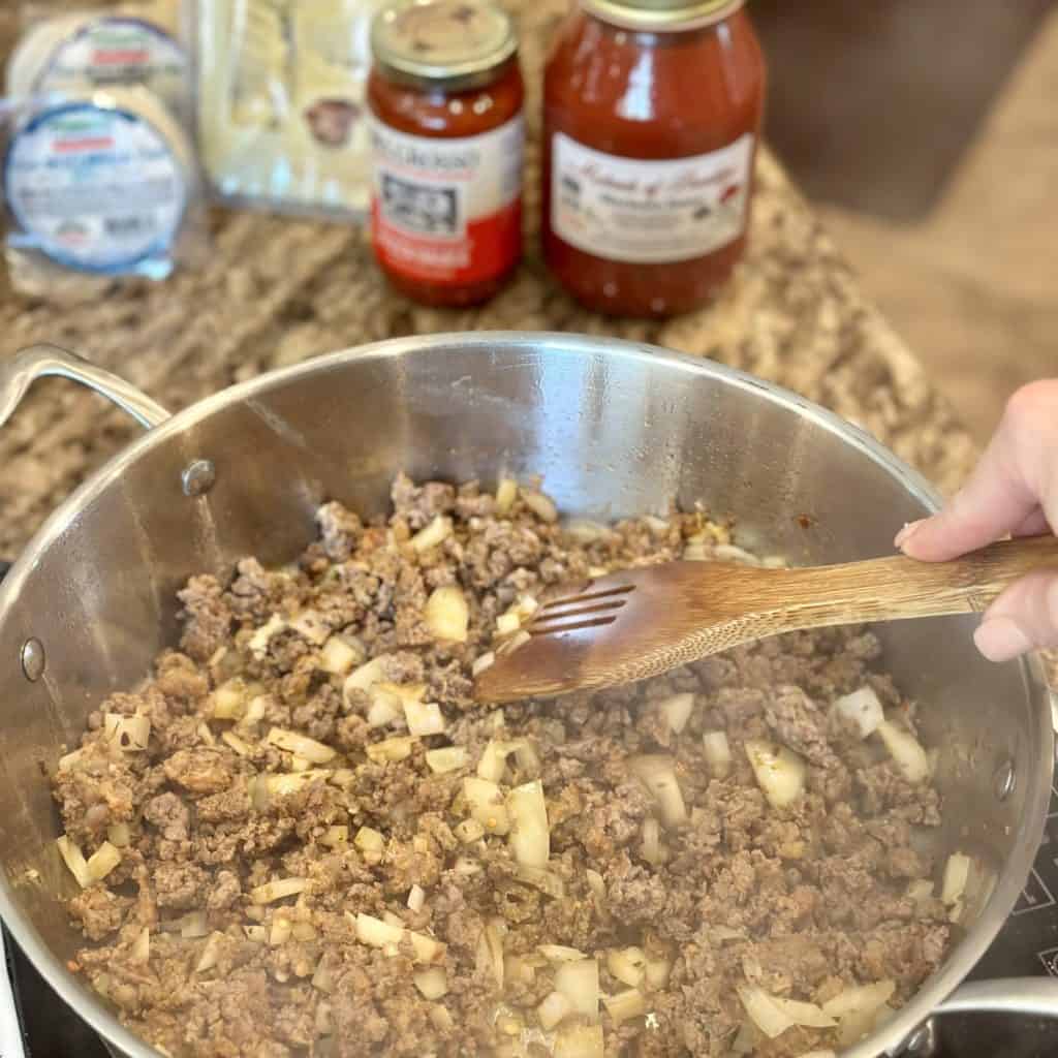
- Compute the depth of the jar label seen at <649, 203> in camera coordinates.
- It's about 90.8cm away.
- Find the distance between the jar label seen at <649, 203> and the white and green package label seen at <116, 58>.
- Around 30.7cm, point to point.
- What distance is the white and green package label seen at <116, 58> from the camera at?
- Estimated at 100.9cm.
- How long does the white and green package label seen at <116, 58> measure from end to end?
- About 7.5cm, I think.
